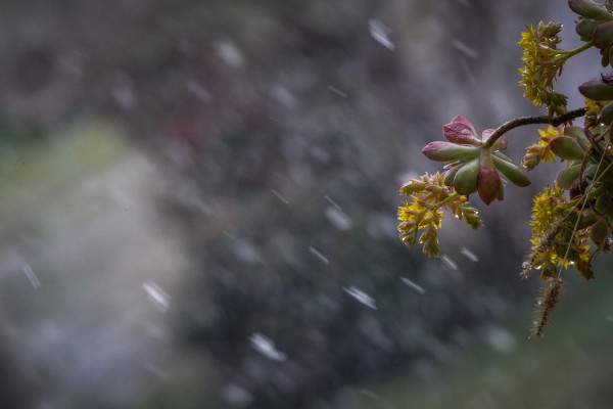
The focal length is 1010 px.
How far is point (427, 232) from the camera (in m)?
0.510
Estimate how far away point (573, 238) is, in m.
0.479
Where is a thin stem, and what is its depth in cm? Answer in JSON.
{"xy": [533, 121], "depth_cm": 48.4}
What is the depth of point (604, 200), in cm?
47.7
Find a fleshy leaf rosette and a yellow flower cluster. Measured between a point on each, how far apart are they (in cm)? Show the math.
Fleshy leaf rosette: at (474, 161), depth ≈ 49.9 cm
Yellow flower cluster: at (543, 65), depth ≈ 49.1 cm
Offset across the image ≈ 5.6 cm
Depth offset = 49.9 - 49.1 = 0.8 cm
Total distance = √(offset across the image² + depth offset²) = √(5.6² + 0.8²) = 5.7 cm
